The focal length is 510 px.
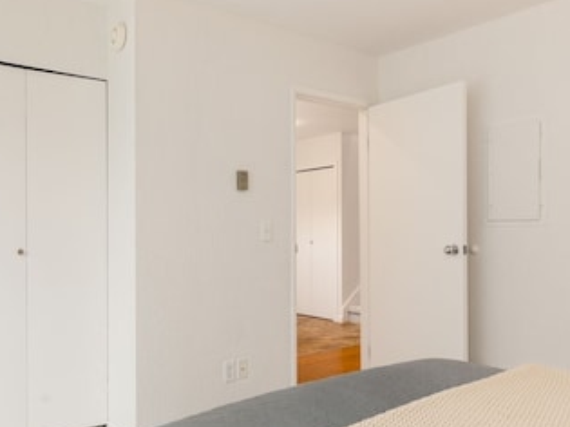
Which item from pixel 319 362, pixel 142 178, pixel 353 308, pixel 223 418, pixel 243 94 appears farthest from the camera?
pixel 353 308

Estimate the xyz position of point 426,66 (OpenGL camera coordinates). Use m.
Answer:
(0.92, 0.99, -3.68)

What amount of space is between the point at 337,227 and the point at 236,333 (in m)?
3.46

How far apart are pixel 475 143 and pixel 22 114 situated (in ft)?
8.89

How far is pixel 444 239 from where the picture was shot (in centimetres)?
330

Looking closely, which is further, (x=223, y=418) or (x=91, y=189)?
(x=91, y=189)

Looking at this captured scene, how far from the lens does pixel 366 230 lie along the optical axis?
381cm

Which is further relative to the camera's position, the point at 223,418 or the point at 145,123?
the point at 145,123

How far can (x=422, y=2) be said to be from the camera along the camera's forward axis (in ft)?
10.0

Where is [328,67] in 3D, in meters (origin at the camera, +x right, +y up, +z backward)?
(0.26, 0.97, -3.56)

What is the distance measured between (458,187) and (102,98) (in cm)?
216

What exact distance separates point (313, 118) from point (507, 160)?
2.59 m

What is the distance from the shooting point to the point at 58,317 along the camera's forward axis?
103 inches

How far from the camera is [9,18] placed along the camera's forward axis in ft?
8.24

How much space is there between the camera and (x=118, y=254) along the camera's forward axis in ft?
8.84

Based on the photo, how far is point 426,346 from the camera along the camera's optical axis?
11.0 ft

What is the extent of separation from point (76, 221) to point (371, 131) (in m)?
2.14

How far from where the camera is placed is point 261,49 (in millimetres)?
3159

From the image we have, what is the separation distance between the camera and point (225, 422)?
123 cm

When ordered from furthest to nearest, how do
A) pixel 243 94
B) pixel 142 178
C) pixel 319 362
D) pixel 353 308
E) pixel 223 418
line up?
pixel 353 308, pixel 319 362, pixel 243 94, pixel 142 178, pixel 223 418

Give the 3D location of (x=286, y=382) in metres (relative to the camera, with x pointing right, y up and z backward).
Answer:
(-0.01, -1.04, -3.14)

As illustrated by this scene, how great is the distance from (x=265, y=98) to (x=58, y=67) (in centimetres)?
121

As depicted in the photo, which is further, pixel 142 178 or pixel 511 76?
pixel 511 76
